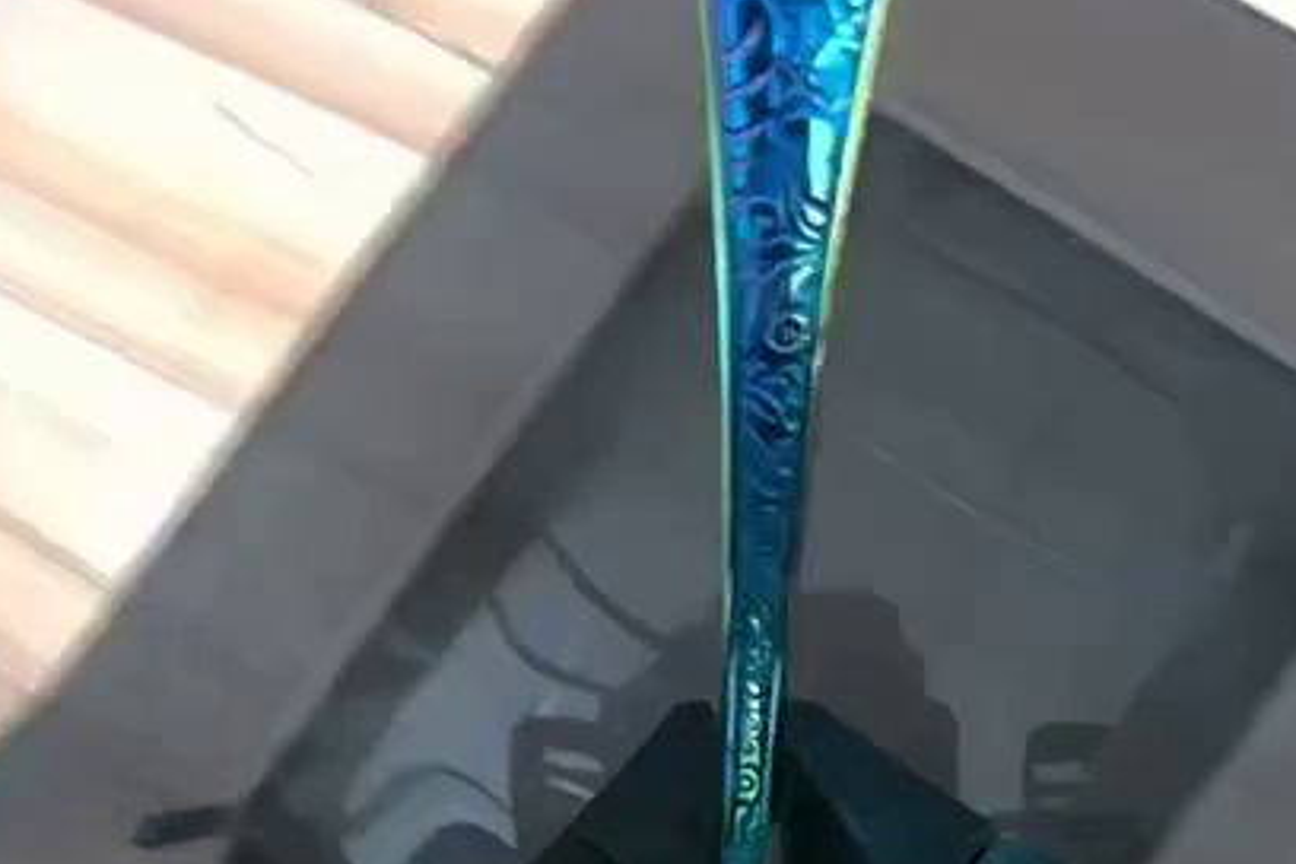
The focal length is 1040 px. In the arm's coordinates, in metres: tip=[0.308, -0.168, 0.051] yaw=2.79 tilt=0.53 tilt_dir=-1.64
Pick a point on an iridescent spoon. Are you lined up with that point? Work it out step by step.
Iridescent spoon: pixel (773, 220)
Spot straight below the gripper: (790, 728)
Error right in the image ~ 0.004 m
Error up in the image ~ 0.040 m
Image right, in the arm's axes = (cos(yaw), sin(yaw)) = (cos(2.79), sin(2.79)) = (-0.939, 0.344)
Image up, in the arm's axes = (-sin(yaw), cos(yaw)) = (-0.344, -0.939)
Move = error right * image right + error up * image up = 0.004 * (-0.939, 0.344) + 0.040 * (-0.344, -0.939) = (-0.018, -0.036) m
Target = tip + move = (0.308, -0.168) + (-0.018, -0.036) = (0.290, -0.204) m
Distance to move = sqrt((-0.018)**2 + (-0.036)**2) = 0.040 m
Lined up (within 0.02 m)? 0.040 >= 0.02, so no
